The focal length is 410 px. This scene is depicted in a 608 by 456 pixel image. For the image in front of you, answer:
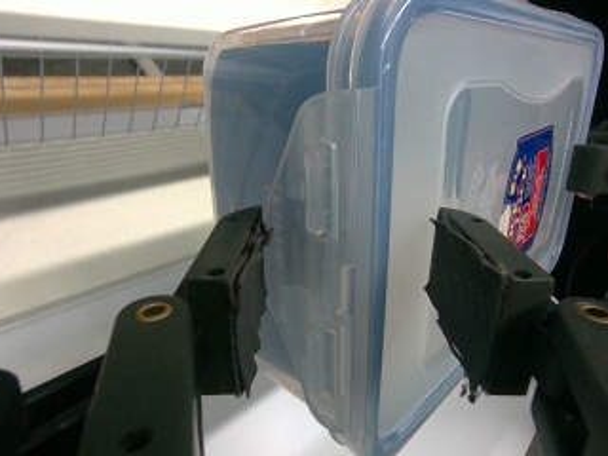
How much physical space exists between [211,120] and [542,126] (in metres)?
0.147

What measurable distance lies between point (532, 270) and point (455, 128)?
0.057m

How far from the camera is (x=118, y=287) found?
0.305m

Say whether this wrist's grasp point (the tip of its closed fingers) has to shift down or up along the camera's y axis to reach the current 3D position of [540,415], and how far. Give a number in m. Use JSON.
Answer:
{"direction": "down", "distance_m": 0.025}

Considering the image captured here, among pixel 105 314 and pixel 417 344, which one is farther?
pixel 105 314

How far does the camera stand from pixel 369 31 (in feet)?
0.271

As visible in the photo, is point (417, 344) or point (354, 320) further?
point (417, 344)

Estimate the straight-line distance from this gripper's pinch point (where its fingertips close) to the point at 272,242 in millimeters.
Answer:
26

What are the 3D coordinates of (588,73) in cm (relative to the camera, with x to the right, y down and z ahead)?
(14.9, -8.1, 21.2)

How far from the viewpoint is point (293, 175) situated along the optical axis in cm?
10.5

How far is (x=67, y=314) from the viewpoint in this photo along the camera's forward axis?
0.280 metres

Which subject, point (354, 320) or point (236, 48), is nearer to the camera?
point (354, 320)

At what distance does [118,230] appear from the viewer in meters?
0.325

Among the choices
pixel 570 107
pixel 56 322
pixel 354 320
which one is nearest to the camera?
pixel 354 320

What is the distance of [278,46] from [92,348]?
0.801 ft

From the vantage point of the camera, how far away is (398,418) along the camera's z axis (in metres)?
0.130

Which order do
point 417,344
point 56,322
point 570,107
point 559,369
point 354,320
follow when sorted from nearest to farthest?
1. point 559,369
2. point 354,320
3. point 417,344
4. point 570,107
5. point 56,322

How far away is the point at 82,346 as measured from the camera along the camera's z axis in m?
0.269

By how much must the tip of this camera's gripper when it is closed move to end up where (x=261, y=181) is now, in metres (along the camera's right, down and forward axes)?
(-0.027, -0.022, 0.026)

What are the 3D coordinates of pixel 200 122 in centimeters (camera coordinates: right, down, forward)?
(-11.6, -11.9, 46.2)

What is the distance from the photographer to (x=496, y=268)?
73 mm

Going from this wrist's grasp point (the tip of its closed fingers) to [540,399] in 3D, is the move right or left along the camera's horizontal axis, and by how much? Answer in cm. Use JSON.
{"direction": "right", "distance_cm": 2.9}

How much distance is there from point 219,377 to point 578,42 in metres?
0.219

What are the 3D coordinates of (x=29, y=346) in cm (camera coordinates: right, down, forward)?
(-17.1, 7.4, 25.7)

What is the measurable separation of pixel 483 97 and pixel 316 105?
0.219 ft

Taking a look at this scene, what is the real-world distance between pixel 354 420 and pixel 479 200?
0.298 ft

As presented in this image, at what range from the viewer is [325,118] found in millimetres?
92
